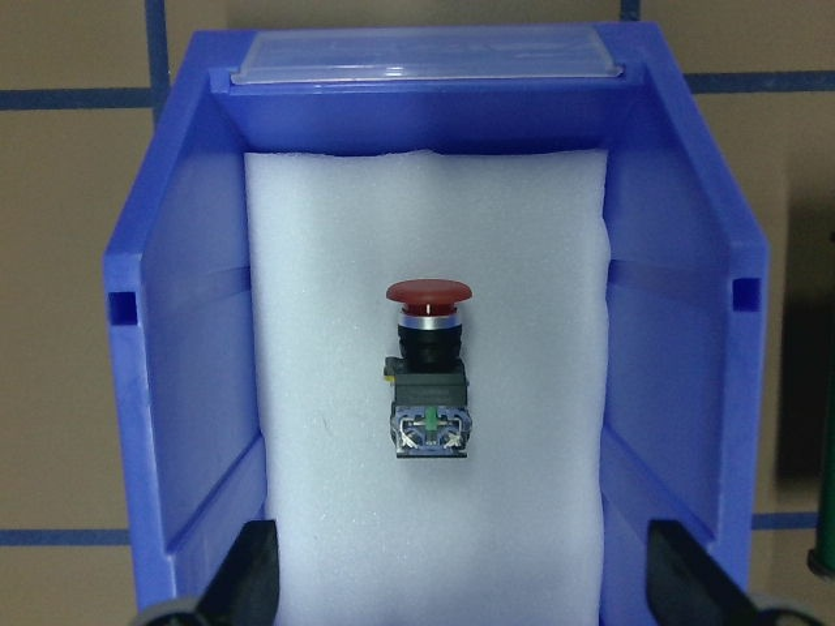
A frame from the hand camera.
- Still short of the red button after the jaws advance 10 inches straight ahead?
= no
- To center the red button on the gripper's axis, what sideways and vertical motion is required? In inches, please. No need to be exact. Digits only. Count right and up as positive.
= (+0, +2)
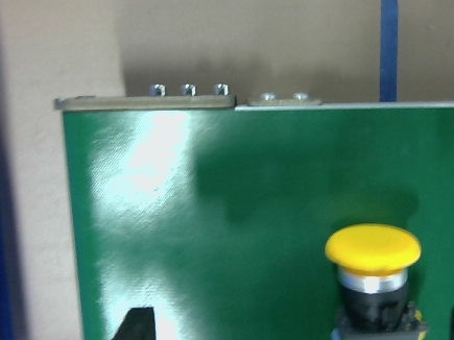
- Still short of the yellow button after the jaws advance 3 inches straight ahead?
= no
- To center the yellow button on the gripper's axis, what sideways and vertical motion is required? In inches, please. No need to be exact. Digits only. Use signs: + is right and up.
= (+1, +0)
